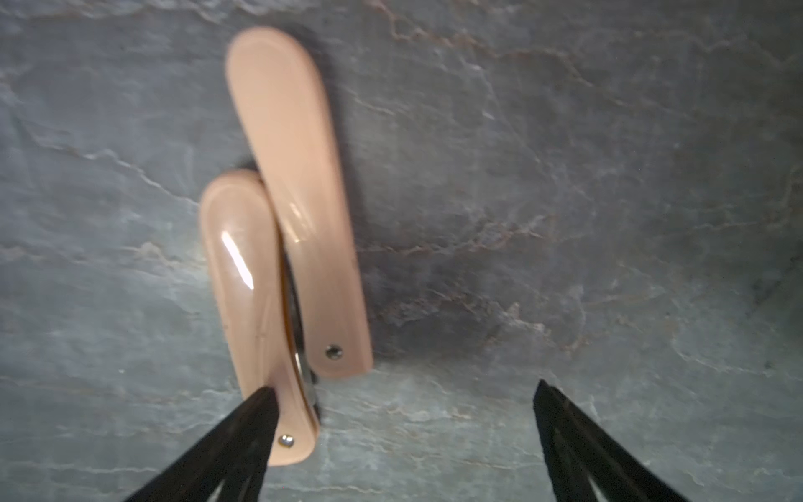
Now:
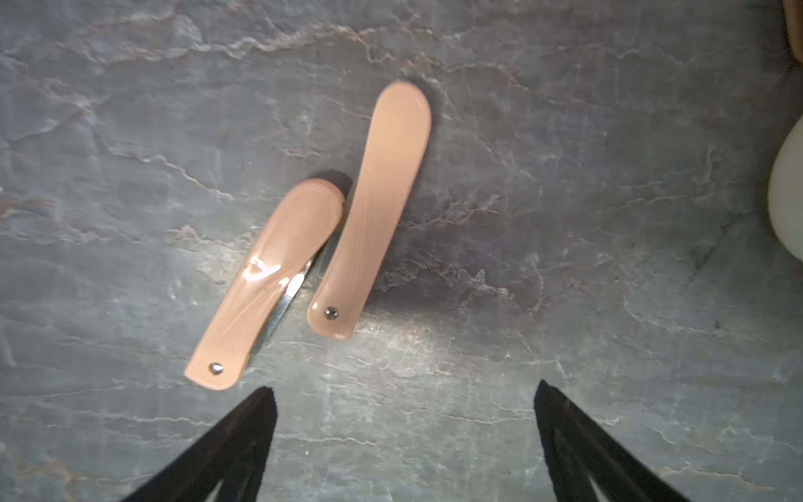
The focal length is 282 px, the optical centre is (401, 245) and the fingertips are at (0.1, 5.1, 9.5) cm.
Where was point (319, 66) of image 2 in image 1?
[326, 39]
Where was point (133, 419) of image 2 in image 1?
[86, 470]
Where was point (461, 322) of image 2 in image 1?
[487, 361]
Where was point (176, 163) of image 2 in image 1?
[131, 162]
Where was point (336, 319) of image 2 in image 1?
[340, 358]
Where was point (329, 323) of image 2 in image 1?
[332, 363]
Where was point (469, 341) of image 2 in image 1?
[495, 382]
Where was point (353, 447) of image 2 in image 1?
[354, 496]
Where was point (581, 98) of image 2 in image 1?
[654, 100]
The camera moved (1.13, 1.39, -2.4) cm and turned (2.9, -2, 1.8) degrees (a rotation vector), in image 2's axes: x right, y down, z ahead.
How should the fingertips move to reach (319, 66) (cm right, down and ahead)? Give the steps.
Match in image 1: (326, 39)
Lens distortion: small
Without the rotation = (326, 39) rotated by (-2.9, 2, -1.8) degrees = (333, 64)
Shift in x = 333 - 319 = 14 px
Pixels from centre = 333 - 401 = -68 px
Depth = (focal length * move right - pixels from centre * move ahead) / shift = (282 * 1.13 - (-68) * (-2.4)) / 14 = (318.66 - 163.2) / 14 = 155.46 / 14 = 11.1 cm
Right of the camera ≈ -3.2 cm
Down from the camera ≈ -6.6 cm
From the fingertips = (right, down, depth) - fingertips = (-3.2, -6.6, 11.1) - (0.1, 5.1, 9.5) = (-3.3, -11.7, 1.6) cm
Between the fingers? no
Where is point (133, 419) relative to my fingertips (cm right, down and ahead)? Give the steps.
Match in image 1: (86, 470)
Lens distortion: small
Without the rotation = (86, 470) rotated by (-2.9, 2, -1.8) degrees = (102, 495)
Shift in y = 495 - 419 = 76 px
Pixels from centre = 495 - 245 = 250 px
Depth = (focal length * move down - pixels from centre * move ahead) / shift = (282 * 1.39 - 250 * (-2.4)) / 76 = (391.98 - (-600)) / 76 = 991.98 / 76 = 13.1 cm
Right of the camera ≈ -12.5 cm
Down from the camera ≈ 7.5 cm
From the fingertips = (right, down, depth) - fingertips = (-12.5, 7.5, 13.1) - (0.1, 5.1, 9.5) = (-12.6, 2.4, 3.6) cm
Between the fingers? no
